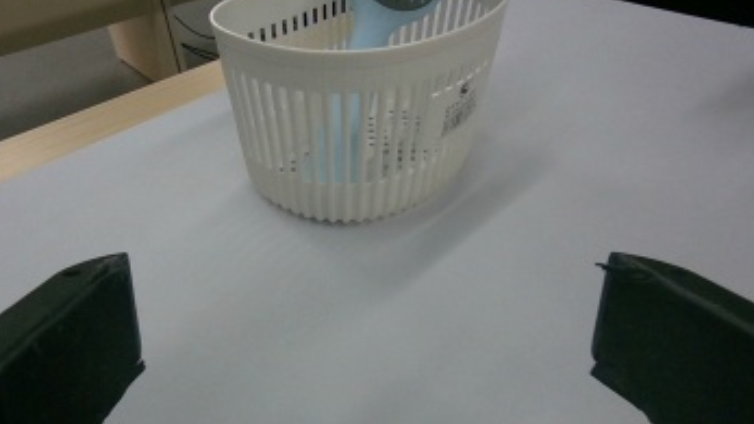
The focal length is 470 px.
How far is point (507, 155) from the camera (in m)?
0.312
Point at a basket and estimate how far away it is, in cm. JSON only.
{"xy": [361, 109], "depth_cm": 20.9}
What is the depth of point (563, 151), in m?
0.315
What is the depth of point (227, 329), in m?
0.219
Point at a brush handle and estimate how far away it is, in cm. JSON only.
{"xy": [372, 27], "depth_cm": 26.0}
